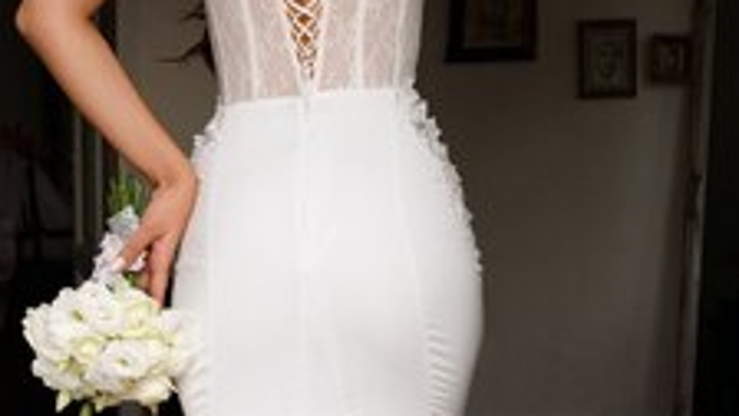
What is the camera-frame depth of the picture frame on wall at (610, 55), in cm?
733.2
